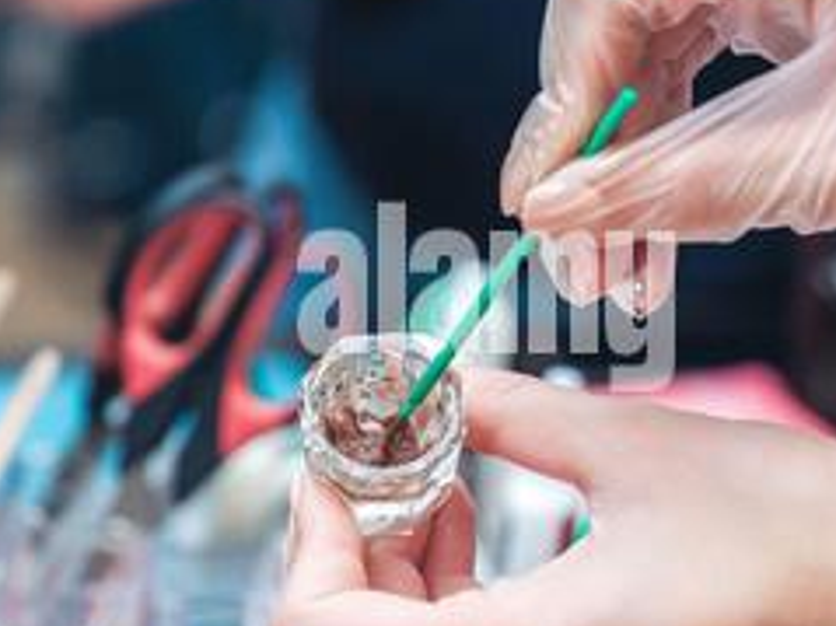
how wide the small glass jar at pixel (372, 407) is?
about 0.036 metres
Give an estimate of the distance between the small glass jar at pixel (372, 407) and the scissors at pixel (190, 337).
about 0.151 metres
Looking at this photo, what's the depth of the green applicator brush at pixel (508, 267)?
about 0.713 metres
